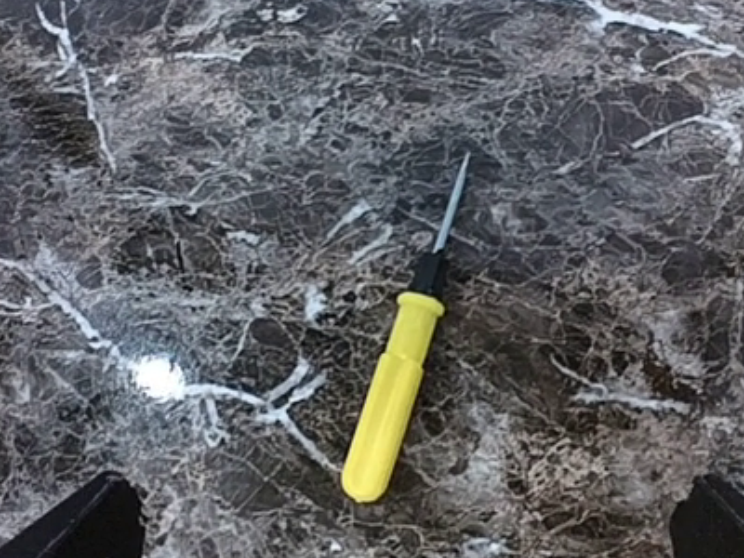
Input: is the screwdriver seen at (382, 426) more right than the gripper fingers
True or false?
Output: False.
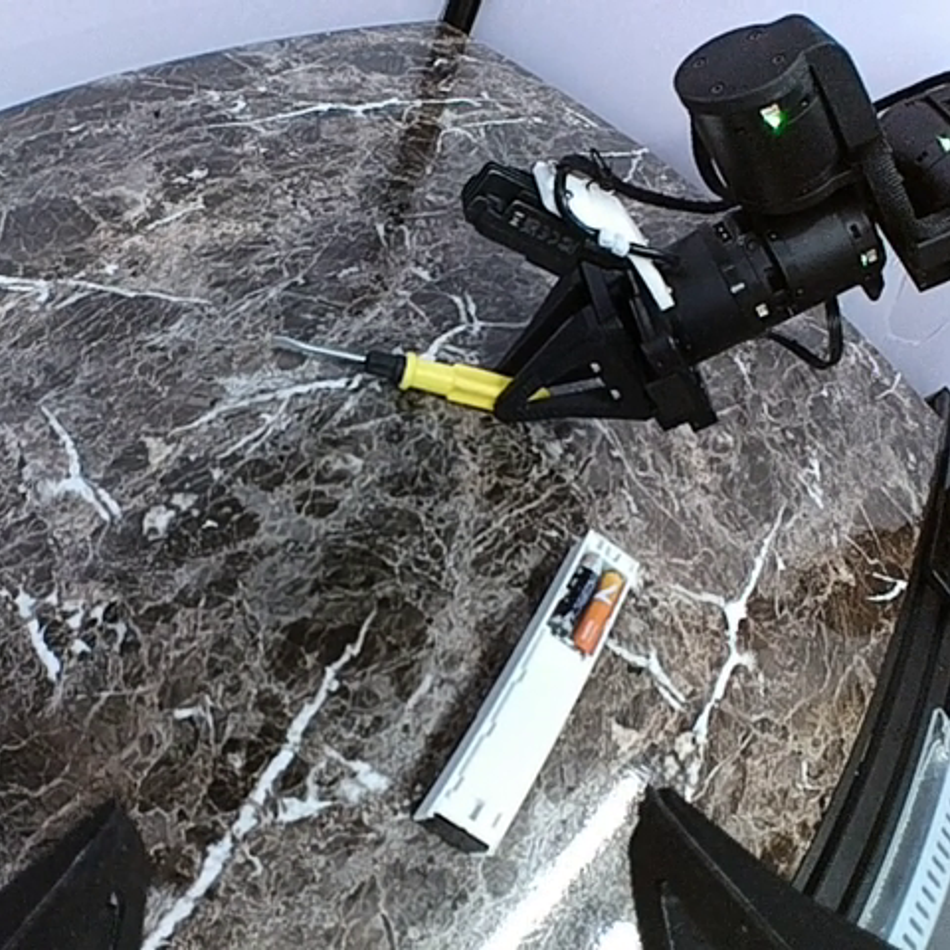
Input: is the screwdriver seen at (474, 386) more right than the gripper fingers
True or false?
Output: True.
